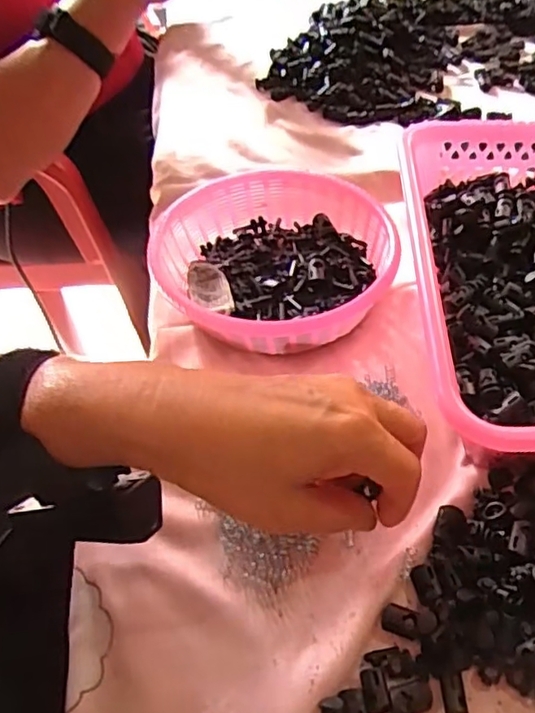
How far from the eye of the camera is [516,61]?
2.251ft

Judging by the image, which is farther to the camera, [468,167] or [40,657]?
[468,167]

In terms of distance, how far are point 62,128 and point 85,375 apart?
35.8 cm

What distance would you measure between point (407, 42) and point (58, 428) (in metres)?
0.621

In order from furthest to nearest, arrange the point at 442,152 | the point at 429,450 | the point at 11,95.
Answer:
the point at 11,95 > the point at 442,152 > the point at 429,450

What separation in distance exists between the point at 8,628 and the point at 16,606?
0.041 ft

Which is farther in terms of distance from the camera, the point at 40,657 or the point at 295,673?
the point at 40,657

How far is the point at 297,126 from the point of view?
2.035ft

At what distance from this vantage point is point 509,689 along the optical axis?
0.880 ft

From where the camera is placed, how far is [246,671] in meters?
0.293

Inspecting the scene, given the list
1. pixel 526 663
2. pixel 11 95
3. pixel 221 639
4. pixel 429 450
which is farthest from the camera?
pixel 11 95

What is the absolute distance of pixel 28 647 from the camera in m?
0.365

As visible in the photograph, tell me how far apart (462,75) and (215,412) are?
603mm

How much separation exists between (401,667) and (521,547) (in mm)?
86

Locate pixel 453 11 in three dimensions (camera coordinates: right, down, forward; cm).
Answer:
(24.5, -44.4, 75.5)

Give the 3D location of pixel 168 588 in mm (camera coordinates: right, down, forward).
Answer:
(-48, 123, 326)

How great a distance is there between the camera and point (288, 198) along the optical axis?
49.2cm

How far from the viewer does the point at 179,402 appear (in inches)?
10.31

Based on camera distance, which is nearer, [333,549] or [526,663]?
[526,663]

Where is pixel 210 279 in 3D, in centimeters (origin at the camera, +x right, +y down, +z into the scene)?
(-3.6, -5.5, 45.0)

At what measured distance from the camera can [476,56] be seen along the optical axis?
0.699 metres

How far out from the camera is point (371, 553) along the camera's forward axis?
1.058 ft

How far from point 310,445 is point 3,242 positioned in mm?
614
